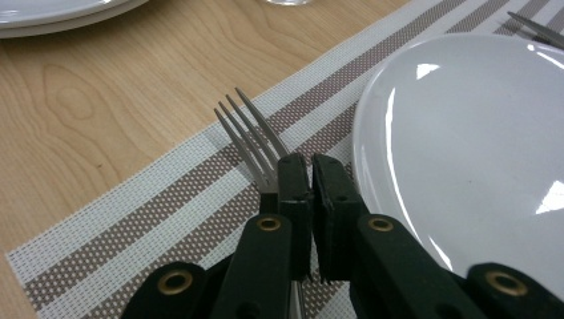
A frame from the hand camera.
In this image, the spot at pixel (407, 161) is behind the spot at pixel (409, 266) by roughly 8.6 cm.
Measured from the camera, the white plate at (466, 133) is 15.5 cm away.
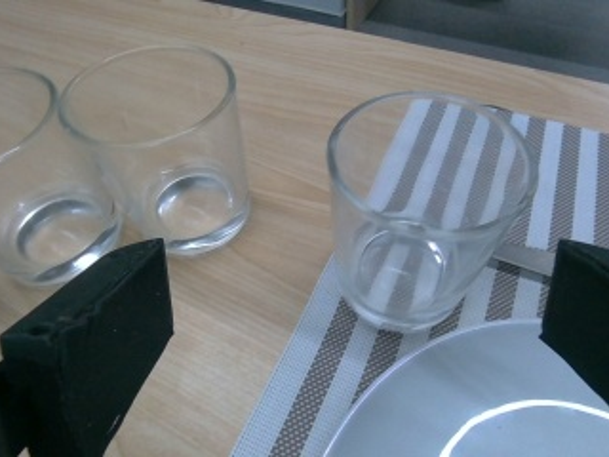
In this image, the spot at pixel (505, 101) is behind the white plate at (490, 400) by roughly 12.7 cm.
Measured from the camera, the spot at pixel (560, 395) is 16.5 cm away.
